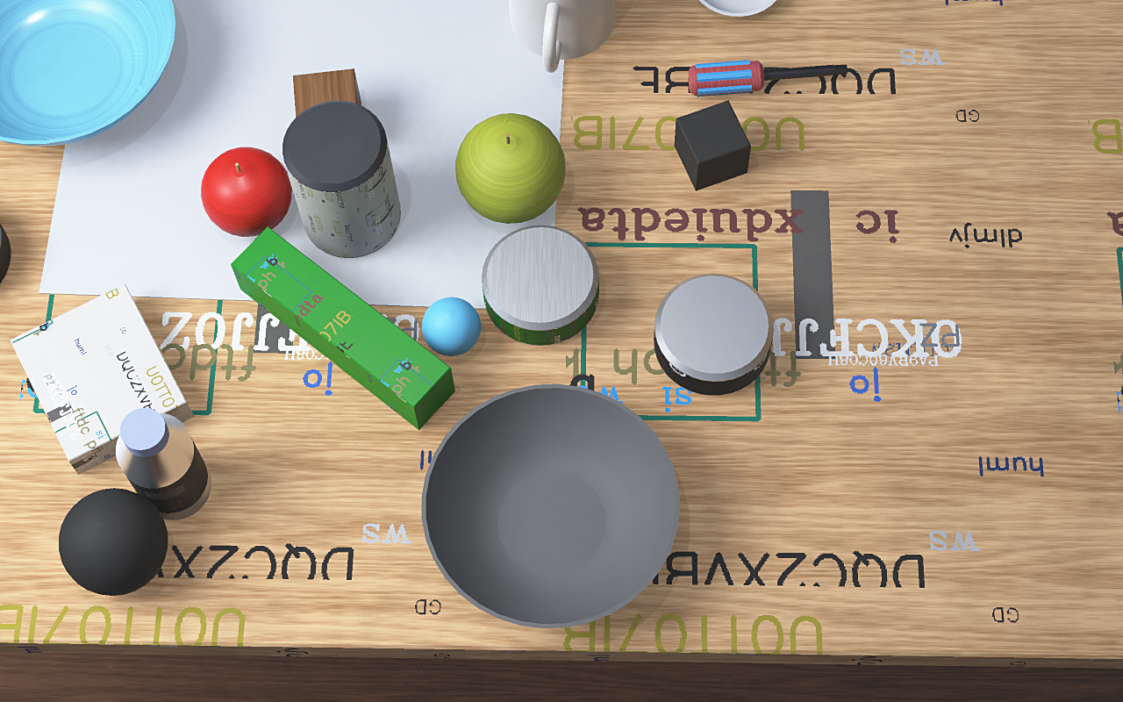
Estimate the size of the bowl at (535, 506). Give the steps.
Real size ≈ 17.6 cm
Edges: (421, 506), (679, 506)
Size in the image = 679 − 421 = 258 px
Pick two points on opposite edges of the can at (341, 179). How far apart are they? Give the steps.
Real size ≈ 7.2 cm
Edges: (293, 191), (392, 167)
Size in the image = √((392 − 293)² + (191 − 167)²) = 102 px
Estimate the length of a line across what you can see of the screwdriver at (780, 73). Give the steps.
Real size ≈ 12.3 cm
Edges: (688, 81), (847, 68)
Size in the image = √((847 − 688)² + (81 − 68)²) = 160 px
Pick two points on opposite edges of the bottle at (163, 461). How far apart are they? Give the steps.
Real size ≈ 4.9 cm
Edges: (130, 482), (194, 443)
Size in the image = √((194 − 130)² + (482 − 443)²) = 75 px
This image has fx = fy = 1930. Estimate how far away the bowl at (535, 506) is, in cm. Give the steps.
Depth = focal length × real size / size in the image = 1930 × 17.6 / 258 = 131.7 cm
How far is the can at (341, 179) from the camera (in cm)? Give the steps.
Depth = focal length × real size / size in the image = 1930 × 7.2 / 102 = 136.2 cm
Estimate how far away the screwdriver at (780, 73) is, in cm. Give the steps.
Depth = focal length × real size / size in the image = 1930 × 12.3 / 160 = 148.4 cm
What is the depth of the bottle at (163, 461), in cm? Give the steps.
Depth = focal length × real size / size in the image = 1930 × 4.9 / 75 = 126.1 cm
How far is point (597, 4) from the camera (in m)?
1.463
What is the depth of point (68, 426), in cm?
136.5
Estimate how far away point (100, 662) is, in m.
1.960
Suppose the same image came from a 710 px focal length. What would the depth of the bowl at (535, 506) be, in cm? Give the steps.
Depth = focal length × real size / size in the image = 710 × 17.6 / 258 = 48.4 cm
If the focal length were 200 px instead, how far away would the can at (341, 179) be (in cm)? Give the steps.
Depth = focal length × real size / size in the image = 200 × 7.2 / 102 = 14.1 cm
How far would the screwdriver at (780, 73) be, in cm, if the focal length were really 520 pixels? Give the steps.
Depth = focal length × real size / size in the image = 520 × 12.3 / 160 = 40.0 cm
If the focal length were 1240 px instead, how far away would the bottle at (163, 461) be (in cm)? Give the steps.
Depth = focal length × real size / size in the image = 1240 × 4.9 / 75 = 81.0 cm
